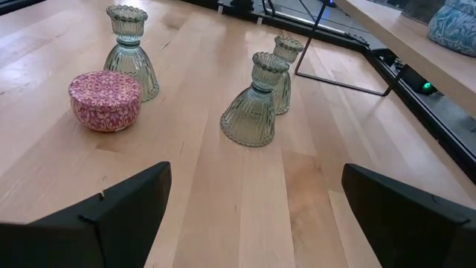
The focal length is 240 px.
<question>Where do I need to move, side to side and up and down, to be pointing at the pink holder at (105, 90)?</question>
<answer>0.14 metres left and 0.01 metres up</answer>
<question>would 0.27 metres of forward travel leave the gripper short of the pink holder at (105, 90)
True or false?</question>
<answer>false</answer>
